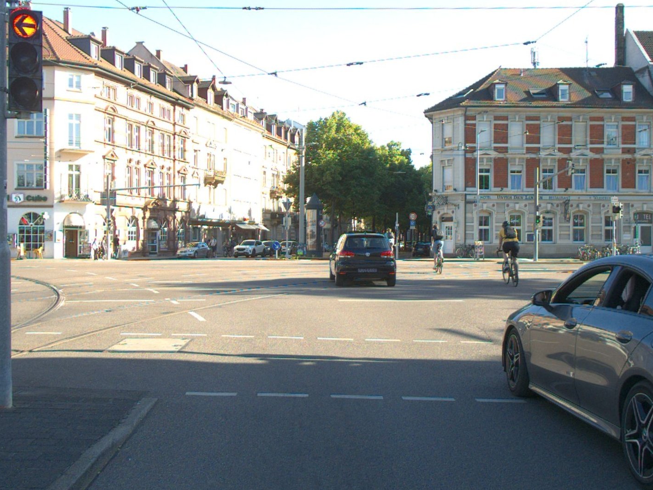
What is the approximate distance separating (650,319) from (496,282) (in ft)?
60.7

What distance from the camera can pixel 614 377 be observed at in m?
5.27

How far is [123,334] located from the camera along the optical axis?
10.6 meters

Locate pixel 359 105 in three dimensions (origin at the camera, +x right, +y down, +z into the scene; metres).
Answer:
(1.05, -4.26, 23.79)

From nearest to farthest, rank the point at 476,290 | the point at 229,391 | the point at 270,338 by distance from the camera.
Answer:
the point at 229,391 → the point at 270,338 → the point at 476,290

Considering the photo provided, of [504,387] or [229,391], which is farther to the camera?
[504,387]

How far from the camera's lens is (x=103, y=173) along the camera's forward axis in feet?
197

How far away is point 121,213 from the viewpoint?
62582 mm

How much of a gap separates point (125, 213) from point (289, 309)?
51.7m

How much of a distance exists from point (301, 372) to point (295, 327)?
12.0 feet

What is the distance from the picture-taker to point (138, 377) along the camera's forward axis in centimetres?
757

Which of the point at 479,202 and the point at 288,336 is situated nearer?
the point at 288,336

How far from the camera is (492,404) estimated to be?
22.9 feet

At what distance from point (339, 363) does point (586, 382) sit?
138 inches

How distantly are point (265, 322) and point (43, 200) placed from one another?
4891 cm

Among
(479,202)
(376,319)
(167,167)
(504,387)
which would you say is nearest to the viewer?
(504,387)

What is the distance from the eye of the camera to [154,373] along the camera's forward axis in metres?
7.81

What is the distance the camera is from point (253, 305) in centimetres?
1525

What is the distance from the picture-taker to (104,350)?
9.23 metres

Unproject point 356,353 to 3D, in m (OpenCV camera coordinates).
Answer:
(0.37, 1.30, 9.39)

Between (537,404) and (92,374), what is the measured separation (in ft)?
14.4

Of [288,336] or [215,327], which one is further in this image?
[215,327]

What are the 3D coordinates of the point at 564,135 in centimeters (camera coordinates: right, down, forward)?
(1858, -815, 5847)
